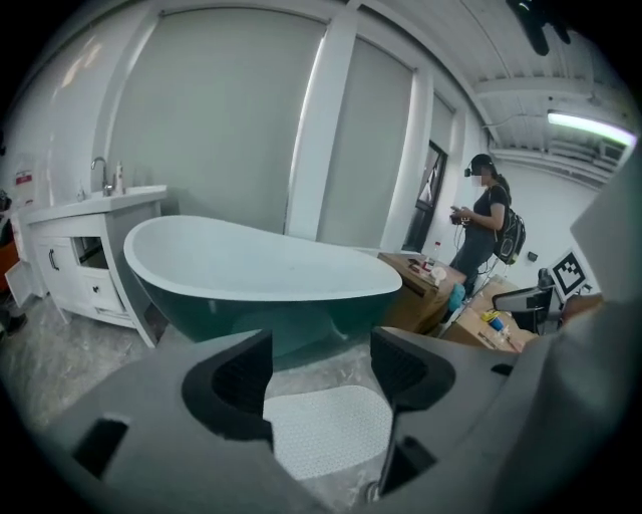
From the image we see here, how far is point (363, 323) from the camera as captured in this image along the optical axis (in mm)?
695

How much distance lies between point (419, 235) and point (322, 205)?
5.291 ft

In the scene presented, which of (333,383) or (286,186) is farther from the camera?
(286,186)

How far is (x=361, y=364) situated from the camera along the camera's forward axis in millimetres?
769

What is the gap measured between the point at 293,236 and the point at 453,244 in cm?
200.5

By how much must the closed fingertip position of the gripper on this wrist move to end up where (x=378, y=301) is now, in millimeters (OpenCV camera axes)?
(237, 143, 507)

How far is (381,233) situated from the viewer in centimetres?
153.8

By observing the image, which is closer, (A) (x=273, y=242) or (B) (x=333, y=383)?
(B) (x=333, y=383)

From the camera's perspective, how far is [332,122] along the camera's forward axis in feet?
2.734

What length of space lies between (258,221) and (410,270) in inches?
42.96

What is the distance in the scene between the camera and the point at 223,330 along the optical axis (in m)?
0.354

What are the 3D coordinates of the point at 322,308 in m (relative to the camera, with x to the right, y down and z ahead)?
(0.002, 0.167, 0.465)

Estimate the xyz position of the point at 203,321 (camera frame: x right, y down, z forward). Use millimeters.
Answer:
(-305, 169, 314)

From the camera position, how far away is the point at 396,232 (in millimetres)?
1410

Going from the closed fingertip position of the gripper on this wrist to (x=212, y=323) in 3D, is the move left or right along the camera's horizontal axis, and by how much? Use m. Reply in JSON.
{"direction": "left", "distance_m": 0.295}

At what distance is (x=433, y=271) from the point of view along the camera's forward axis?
2.921 feet

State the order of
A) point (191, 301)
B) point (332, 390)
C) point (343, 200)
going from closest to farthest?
point (191, 301) → point (332, 390) → point (343, 200)

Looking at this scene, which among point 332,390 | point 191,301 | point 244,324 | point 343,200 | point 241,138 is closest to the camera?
point 191,301

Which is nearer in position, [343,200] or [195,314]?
[195,314]

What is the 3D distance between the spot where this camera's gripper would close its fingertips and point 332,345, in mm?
703

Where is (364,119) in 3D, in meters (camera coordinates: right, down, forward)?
(0.363, -1.156, 1.003)

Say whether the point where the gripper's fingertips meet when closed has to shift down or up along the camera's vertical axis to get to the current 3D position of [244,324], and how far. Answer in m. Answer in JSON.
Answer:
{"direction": "down", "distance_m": 0.135}

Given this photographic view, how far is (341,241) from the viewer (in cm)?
140.3

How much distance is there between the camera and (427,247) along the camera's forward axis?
1894 millimetres

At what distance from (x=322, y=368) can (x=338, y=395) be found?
0.539 feet

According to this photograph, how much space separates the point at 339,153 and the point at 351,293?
1.105 meters

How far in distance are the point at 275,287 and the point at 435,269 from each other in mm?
1089
